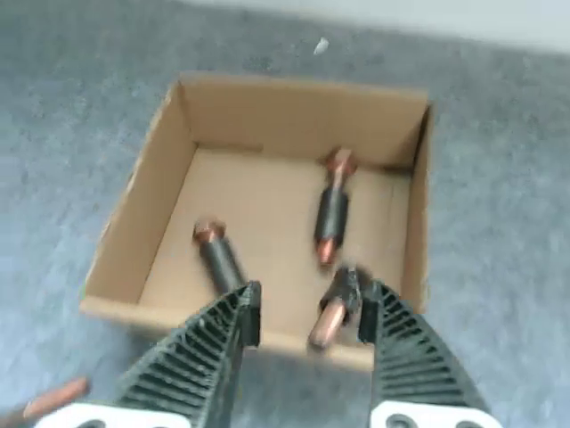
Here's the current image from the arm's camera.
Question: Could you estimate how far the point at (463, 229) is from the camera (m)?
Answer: Around 0.239 metres.

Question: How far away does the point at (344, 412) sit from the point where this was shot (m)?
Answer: 0.200 metres.

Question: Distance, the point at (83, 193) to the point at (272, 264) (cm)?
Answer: Estimated: 14.3 centimetres.

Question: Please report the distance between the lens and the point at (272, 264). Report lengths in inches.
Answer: 9.3 inches from the camera.

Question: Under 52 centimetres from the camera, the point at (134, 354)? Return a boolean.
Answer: true

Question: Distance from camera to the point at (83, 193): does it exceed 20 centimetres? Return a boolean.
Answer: true

